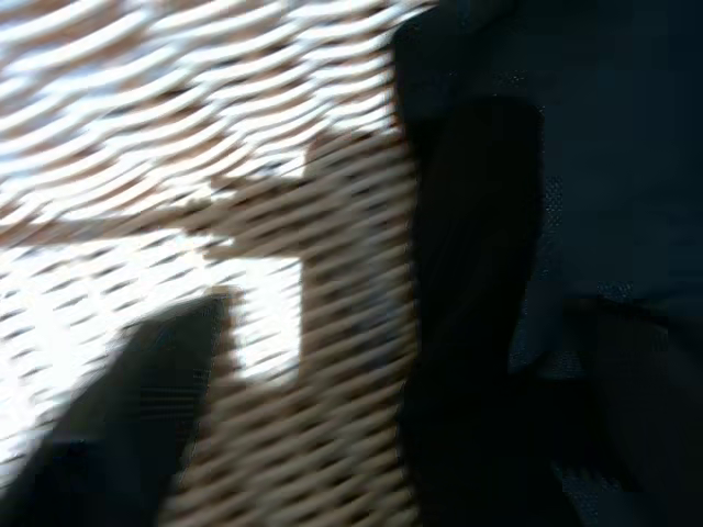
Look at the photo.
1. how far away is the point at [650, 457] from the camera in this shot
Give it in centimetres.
8.0 centimetres
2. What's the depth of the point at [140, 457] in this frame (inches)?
3.0 inches
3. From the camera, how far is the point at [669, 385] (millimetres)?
75 millimetres
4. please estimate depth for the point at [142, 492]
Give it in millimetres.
76 millimetres
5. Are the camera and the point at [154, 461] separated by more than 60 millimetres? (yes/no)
yes
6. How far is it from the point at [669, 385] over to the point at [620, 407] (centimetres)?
1.3 centimetres
